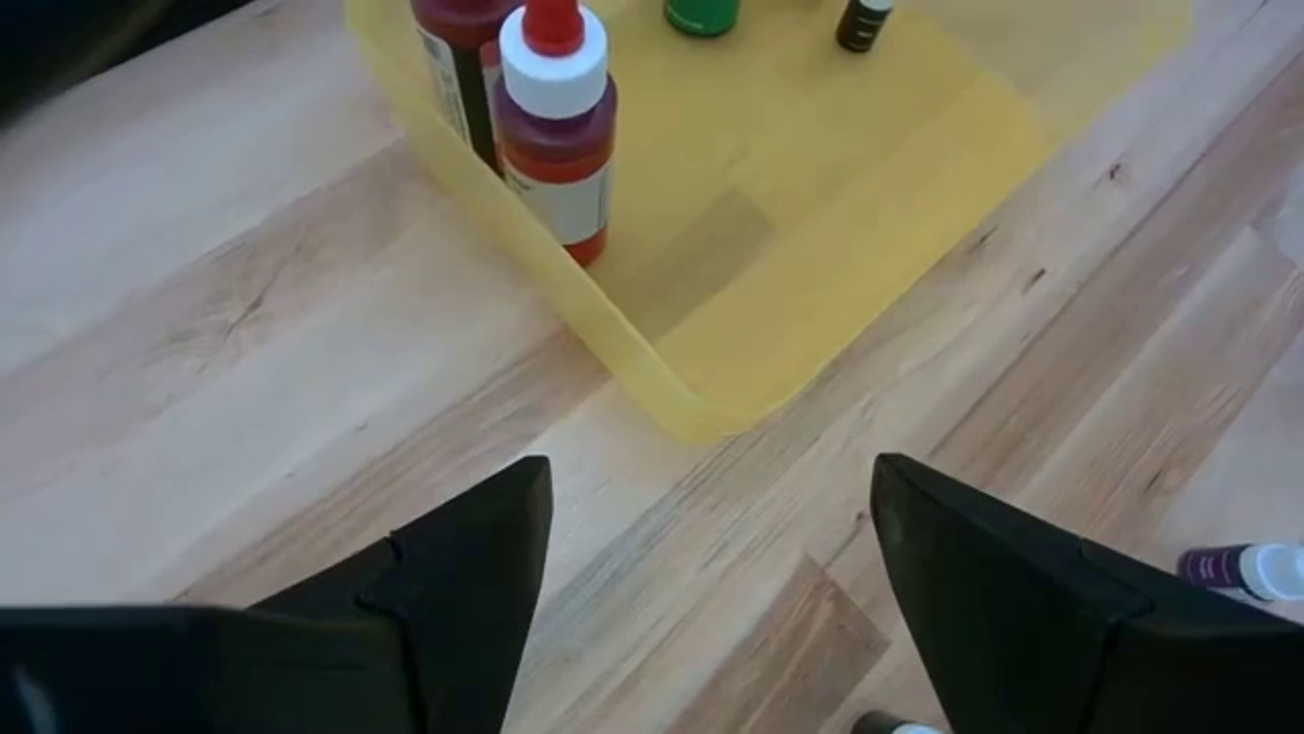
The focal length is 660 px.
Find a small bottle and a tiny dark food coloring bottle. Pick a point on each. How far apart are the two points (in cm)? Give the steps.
Small bottle: pixel (555, 92), depth ≈ 16.0 cm
Tiny dark food coloring bottle: pixel (862, 29), depth ≈ 29.4 cm
Offset across the image ≈ 14.5 cm
Depth offset = 29.4 − 16.0 = 13.4 cm
Straight-line distance = √(offset across the image² + depth offset²) = √(14.5² + 13.4²) = 19.7 cm
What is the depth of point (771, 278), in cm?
26.0
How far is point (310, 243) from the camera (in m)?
0.243
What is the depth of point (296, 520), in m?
0.210
